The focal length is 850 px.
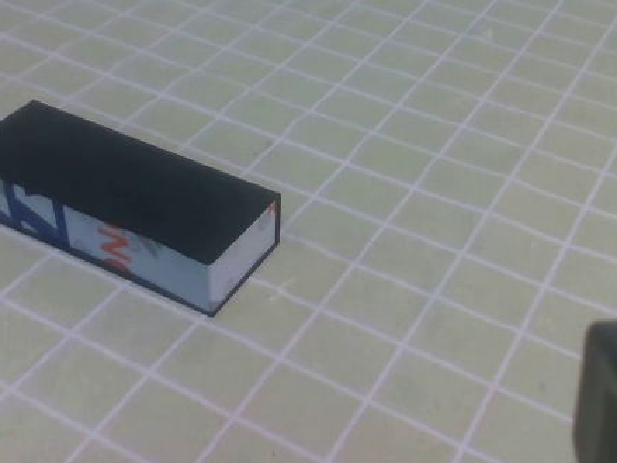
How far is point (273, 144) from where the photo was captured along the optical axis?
22.19 inches

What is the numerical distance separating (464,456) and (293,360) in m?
0.095

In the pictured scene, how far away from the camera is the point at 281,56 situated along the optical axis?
2.131 feet

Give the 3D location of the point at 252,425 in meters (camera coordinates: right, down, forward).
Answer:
(-0.026, 0.089, 0.393)

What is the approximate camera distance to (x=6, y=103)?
598mm

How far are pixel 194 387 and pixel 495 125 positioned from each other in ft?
0.949

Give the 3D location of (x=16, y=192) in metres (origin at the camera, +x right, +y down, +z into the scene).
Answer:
(-0.159, -0.021, 0.470)

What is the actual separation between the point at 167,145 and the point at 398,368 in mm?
233

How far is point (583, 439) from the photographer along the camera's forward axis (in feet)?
0.381

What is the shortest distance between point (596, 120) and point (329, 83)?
0.619 feet

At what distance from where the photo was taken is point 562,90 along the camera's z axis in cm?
61.5

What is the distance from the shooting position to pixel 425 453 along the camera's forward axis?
1.257 feet

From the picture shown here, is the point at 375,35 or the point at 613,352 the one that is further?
the point at 375,35

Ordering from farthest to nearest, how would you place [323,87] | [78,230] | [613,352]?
1. [323,87]
2. [78,230]
3. [613,352]

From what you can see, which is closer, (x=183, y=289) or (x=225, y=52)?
(x=183, y=289)

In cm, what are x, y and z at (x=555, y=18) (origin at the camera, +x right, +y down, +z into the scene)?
(20.2, -17.4, 69.6)

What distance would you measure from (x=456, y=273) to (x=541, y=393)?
87 millimetres

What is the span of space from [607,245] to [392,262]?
126 mm

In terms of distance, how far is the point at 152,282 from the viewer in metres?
0.453

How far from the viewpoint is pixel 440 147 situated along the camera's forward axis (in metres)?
0.561

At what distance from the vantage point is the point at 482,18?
0.696 meters

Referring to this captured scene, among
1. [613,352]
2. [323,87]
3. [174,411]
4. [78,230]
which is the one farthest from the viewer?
[323,87]

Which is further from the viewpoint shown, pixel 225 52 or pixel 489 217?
pixel 225 52
